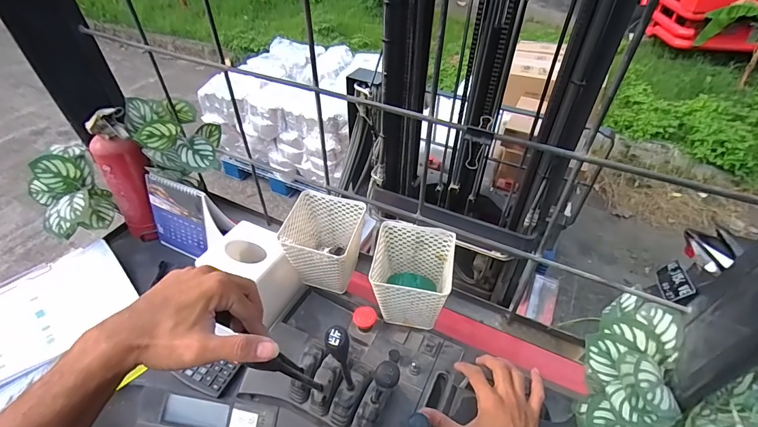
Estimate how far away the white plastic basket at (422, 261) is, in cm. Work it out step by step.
Edges: (411, 223), (412, 327)
True size ≈ 16.5 cm
Size in pixels = √((412 - 411)² + (327 - 223)²) = 104 px
Focal length ≈ 380 px
Distance = focal length · true size / size in pixels = 380 · 16.5 / 104 = 60.3 cm
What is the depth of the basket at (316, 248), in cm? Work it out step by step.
Edges: (330, 195), (308, 285)
True size ≈ 16.2 cm
Size in pixels = √((330 - 308)² + (285 - 195)²) = 93 px
Distance = focal length · true size / size in pixels = 380 · 16.2 / 93 = 66.2 cm
